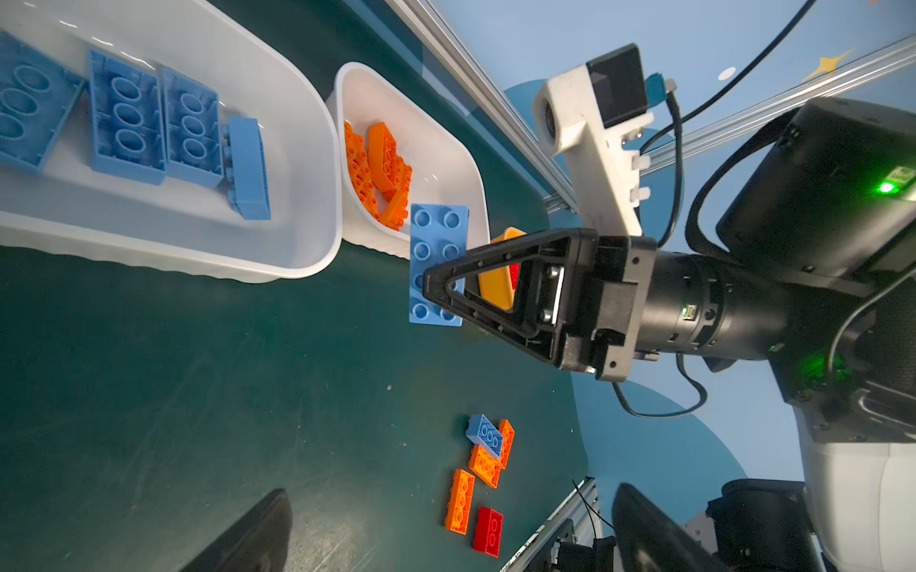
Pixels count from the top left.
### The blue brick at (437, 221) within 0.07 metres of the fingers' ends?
no

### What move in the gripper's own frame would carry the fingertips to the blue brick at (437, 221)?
0.009 metres to the left, 0.046 metres up, 0.117 metres forward

